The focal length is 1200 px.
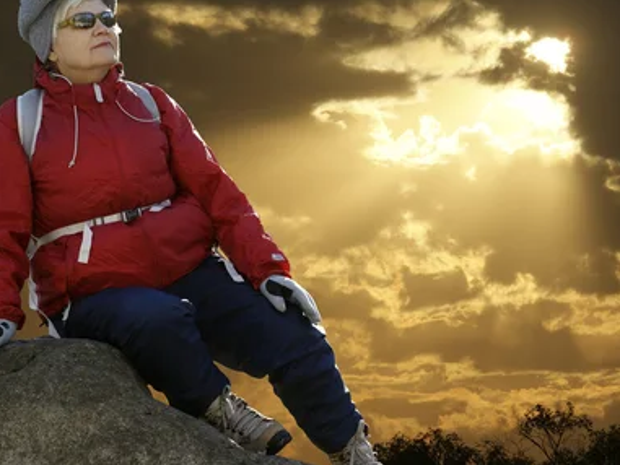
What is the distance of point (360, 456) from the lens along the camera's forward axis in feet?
22.8

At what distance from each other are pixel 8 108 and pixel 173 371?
1.88m

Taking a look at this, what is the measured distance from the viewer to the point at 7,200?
265 inches

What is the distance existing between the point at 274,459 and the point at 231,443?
0.29 metres

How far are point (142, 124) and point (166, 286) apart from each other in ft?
3.21

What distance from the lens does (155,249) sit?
22.4ft

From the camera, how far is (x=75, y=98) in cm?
696

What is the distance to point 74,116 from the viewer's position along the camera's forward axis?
273 inches

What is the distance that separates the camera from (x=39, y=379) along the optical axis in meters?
5.87

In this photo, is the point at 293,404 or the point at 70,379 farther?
the point at 293,404

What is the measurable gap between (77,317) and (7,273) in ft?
1.49

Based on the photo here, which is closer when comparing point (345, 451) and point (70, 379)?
point (70, 379)

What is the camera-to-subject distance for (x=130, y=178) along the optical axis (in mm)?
6827

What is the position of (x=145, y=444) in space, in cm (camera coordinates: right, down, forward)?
(-79, 102, 575)

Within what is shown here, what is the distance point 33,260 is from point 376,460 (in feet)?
7.59

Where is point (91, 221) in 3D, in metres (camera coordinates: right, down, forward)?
(-1.23, -0.06, 6.77)

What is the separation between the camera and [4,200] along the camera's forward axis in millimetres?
6734

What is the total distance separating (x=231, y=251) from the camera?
7.22 m

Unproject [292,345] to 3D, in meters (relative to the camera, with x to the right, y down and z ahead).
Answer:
(-0.10, 0.65, 6.92)

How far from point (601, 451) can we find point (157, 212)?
23918mm
